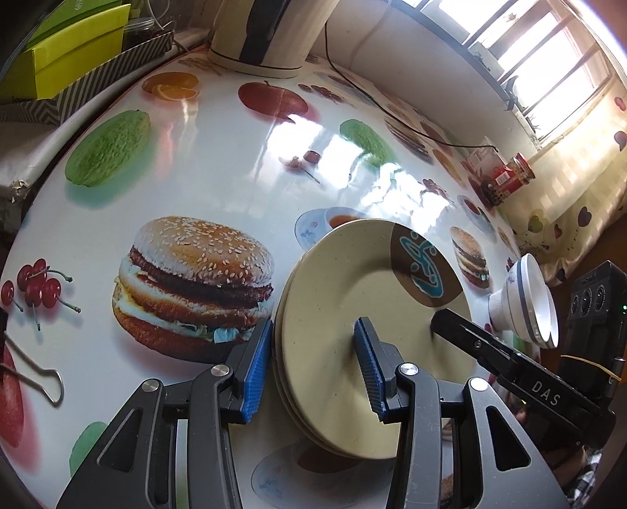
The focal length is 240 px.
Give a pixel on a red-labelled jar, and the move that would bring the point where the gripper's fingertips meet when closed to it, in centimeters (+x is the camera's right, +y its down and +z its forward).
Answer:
(510,175), offset (40.9, -21.4, 21.6)

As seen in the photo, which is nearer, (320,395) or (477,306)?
(320,395)

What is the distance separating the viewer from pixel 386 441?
97 millimetres

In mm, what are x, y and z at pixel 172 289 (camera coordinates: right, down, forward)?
(-76, 14, 115)

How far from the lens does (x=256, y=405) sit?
0.07 m

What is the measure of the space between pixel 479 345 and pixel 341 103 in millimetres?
326

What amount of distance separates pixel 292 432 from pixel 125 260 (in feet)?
0.45

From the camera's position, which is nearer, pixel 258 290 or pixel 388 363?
pixel 388 363

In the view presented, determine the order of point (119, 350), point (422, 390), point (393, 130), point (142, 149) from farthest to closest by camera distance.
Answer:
point (393, 130), point (142, 149), point (119, 350), point (422, 390)

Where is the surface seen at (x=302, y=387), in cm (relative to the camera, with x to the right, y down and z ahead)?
(-0.4, 5.5, 9.5)

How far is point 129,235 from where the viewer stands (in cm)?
11.3

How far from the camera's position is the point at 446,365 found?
0.466 feet

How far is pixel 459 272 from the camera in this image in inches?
9.23

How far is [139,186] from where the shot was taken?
0.12 metres

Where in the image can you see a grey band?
[529,302]

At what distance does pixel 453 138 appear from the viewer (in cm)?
50.6

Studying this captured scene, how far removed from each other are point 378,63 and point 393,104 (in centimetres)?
11.7

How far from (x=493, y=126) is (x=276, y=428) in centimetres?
77.2

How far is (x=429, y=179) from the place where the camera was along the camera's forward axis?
29.3 centimetres
